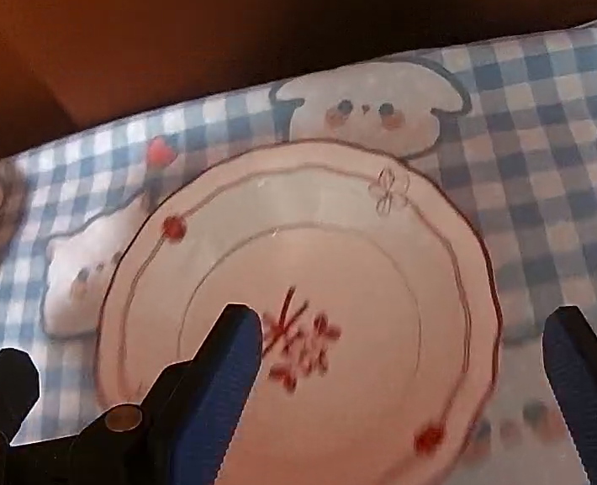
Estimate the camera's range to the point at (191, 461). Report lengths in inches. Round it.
3 inches.

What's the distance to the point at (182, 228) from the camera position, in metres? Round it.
0.25 metres.

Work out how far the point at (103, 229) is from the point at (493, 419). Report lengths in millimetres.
238 millimetres.

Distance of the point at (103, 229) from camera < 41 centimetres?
Yep.

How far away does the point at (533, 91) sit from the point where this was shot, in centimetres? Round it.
25 centimetres.

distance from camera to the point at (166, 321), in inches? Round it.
9 inches.

